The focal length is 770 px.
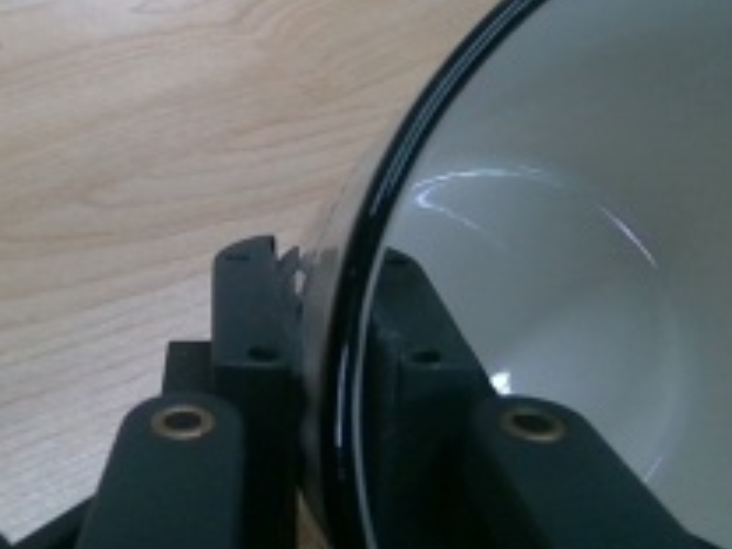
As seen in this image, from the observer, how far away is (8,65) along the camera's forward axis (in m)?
0.171

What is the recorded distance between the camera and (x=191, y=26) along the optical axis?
19.9cm

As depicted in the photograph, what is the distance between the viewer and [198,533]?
0.191 feet

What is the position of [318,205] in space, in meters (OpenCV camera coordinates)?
(-0.012, -0.017, 0.185)

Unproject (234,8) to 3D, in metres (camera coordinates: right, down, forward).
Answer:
(-0.037, -0.074, 0.207)

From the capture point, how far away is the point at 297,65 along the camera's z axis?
0.205 meters

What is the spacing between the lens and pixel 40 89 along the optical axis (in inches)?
6.75

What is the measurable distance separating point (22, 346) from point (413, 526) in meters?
0.094

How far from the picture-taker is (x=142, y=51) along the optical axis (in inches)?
7.41

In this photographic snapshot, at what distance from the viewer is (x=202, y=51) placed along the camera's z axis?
196 millimetres

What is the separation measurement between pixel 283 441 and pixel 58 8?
5.98 inches

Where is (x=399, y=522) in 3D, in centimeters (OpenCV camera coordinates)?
(0.3, 2.6, 8.3)

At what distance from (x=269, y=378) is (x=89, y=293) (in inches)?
3.39

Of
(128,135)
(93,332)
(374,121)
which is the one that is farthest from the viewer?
(374,121)

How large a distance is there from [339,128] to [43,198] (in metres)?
0.078

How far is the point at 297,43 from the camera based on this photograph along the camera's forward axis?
20.9cm

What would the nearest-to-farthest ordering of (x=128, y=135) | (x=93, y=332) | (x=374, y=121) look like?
1. (x=93, y=332)
2. (x=128, y=135)
3. (x=374, y=121)

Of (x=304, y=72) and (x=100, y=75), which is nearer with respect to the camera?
(x=100, y=75)

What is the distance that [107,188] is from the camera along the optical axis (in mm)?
166

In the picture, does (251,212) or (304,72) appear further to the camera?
(304,72)

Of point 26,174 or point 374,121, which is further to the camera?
point 374,121

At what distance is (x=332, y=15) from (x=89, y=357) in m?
0.125
